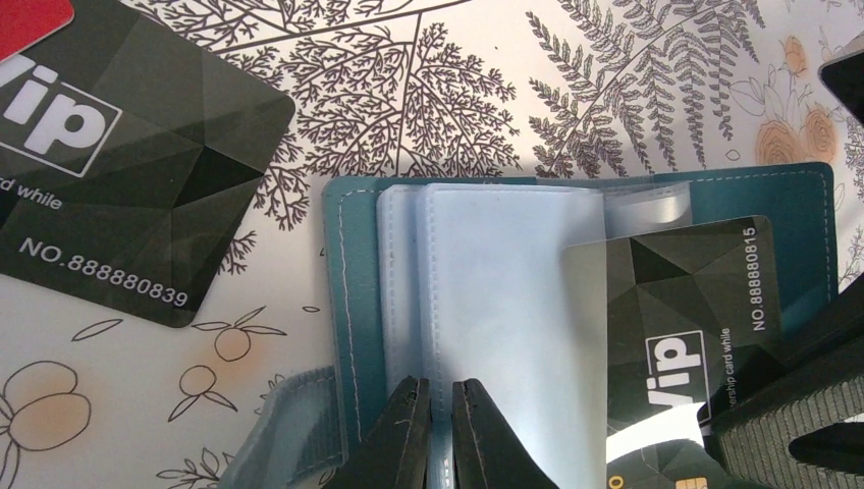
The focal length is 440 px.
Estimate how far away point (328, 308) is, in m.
0.098
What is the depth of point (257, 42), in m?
0.096
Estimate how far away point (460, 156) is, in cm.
11.7
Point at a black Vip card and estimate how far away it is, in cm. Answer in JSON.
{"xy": [142, 127], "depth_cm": 8.5}
